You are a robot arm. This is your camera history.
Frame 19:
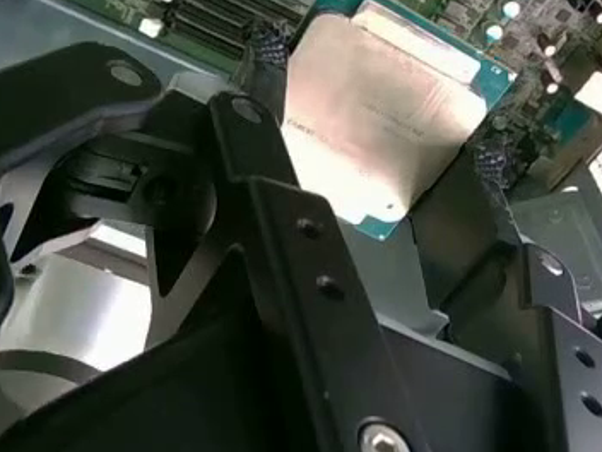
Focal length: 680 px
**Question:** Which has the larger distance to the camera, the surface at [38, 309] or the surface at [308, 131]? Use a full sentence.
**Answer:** As for the surface at [38, 309] and the surface at [308, 131], the farther away is the surface at [38, 309].

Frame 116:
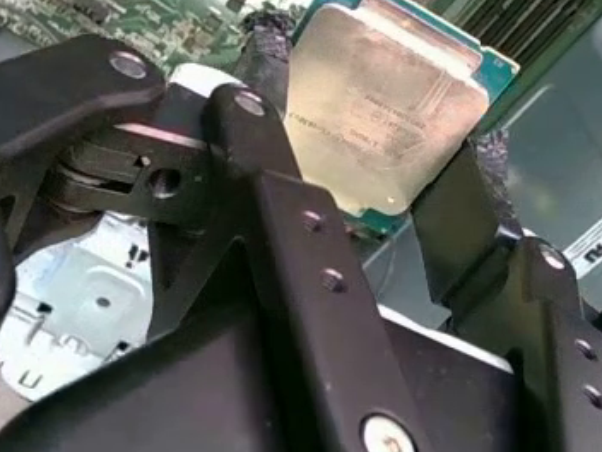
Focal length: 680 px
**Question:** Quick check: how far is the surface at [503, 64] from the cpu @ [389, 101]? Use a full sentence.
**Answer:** The actual distance between the surface at [503, 64] and the cpu @ [389, 101] is close to 2.6 cm.

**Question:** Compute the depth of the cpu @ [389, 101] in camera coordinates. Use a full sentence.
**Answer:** The depth at the cpu @ [389, 101] is 14.1 cm.

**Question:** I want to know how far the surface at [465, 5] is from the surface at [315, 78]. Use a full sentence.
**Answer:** The real-world distance between the surface at [465, 5] and the surface at [315, 78] is approximately 18.3 cm.

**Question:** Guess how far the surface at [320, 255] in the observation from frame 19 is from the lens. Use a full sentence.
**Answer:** Relative to the camera, the surface at [320, 255] in the observation from frame 19 sits at a depth of 8.3 cm.

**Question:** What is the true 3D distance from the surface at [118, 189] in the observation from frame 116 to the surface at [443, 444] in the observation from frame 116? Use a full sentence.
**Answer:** From the surface at [118, 189] in the observation from frame 116 to the surface at [443, 444] in the observation from frame 116 it is 5.9 cm.

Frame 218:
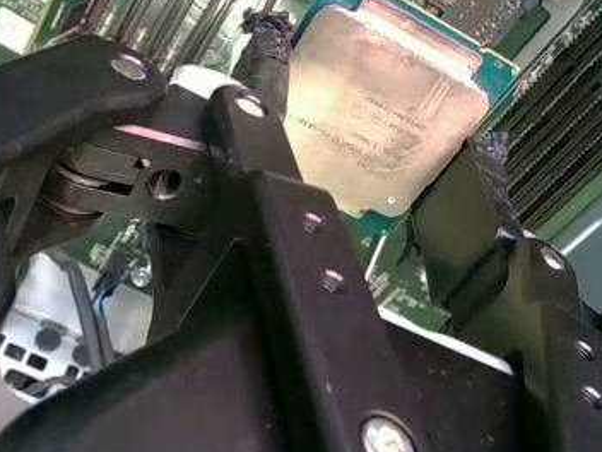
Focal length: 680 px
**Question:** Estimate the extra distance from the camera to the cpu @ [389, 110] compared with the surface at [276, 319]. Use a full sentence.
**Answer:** Relative to the camera, the cpu @ [389, 110] is deeper than the surface at [276, 319] by 6.8 cm.

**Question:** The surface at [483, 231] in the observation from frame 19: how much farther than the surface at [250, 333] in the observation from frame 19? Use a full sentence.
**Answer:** The surface at [483, 231] in the observation from frame 19 is farther from the camera than the surface at [250, 333] in the observation from frame 19 by 5.4 cm.

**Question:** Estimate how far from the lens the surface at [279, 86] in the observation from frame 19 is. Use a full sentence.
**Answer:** The depth at the surface at [279, 86] in the observation from frame 19 is 12.8 cm.

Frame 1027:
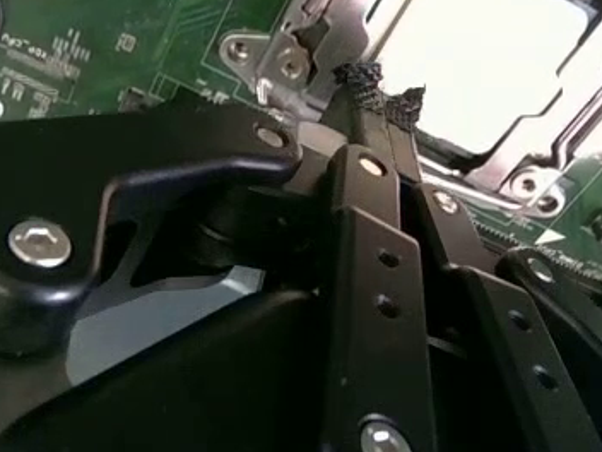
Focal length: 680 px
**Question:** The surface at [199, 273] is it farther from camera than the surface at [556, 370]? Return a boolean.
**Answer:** true

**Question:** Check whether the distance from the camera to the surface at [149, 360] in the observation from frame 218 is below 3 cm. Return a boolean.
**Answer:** false

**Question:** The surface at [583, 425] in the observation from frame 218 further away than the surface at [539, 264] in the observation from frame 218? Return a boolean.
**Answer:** false

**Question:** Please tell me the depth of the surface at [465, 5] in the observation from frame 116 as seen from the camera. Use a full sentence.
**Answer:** The surface at [465, 5] in the observation from frame 116 has a depth from the camera of 29.4 cm.

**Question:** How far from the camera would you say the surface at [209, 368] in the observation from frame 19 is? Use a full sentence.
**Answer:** Looking through the camera, the surface at [209, 368] in the observation from frame 19 is about 7.0 cm away.

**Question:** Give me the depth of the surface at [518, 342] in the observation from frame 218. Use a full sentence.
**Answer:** Along the camera's viewing axis, the surface at [518, 342] in the observation from frame 218 is 10.0 cm out.

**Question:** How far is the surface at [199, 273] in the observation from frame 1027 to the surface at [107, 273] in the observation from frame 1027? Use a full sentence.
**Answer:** A string stretched from the surface at [199, 273] in the observation from frame 1027 to the surface at [107, 273] in the observation from frame 1027 would measure 1.9 cm.

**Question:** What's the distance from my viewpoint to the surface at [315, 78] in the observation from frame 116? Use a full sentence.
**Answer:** The camera sees the surface at [315, 78] in the observation from frame 116 at a depth of 13.9 cm.

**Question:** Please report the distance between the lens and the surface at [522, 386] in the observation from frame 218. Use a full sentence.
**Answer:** The depth at the surface at [522, 386] in the observation from frame 218 is 9.1 cm.

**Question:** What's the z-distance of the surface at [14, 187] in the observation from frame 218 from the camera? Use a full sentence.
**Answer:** The distance between the lens and the surface at [14, 187] in the observation from frame 218 is 8.4 cm.

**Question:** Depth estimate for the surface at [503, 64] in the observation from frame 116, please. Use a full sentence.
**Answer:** From where the picture was taken, the surface at [503, 64] in the observation from frame 116 is about 14.2 cm away.

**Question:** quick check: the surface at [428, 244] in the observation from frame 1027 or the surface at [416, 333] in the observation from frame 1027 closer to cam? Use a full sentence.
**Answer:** Between the surface at [416, 333] in the observation from frame 1027 and the surface at [428, 244] in the observation from frame 1027, the nearer to the camera turns out to be the surface at [416, 333] in the observation from frame 1027.

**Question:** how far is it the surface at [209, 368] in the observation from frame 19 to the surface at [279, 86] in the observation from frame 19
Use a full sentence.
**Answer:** The estimated distance from the surface at [279, 86] in the observation from frame 19 to the surface at [209, 368] in the observation from frame 19 is 7.1 cm.

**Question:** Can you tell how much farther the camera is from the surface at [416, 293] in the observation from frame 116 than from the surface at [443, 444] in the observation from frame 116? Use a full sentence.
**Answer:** The depth of the surface at [416, 293] in the observation from frame 116 exceeds that of the surface at [443, 444] in the observation from frame 116 by 24.9 cm.

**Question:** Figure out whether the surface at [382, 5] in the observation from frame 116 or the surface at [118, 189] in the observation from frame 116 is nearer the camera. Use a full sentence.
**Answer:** Out of the surface at [118, 189] in the observation from frame 116 and the surface at [382, 5] in the observation from frame 116, closest to the camera is the surface at [118, 189] in the observation from frame 116.

